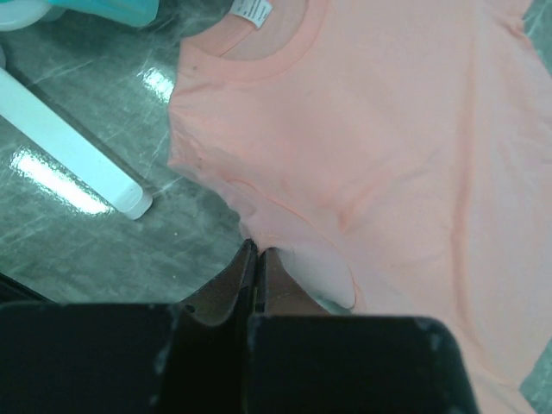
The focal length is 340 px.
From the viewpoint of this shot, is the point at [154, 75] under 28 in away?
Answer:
yep
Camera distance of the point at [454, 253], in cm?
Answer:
43.9 cm
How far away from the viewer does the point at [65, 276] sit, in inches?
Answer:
12.4 in
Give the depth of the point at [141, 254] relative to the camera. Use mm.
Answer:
332 mm
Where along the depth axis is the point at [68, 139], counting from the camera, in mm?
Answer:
283 mm
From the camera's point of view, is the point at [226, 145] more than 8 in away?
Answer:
yep
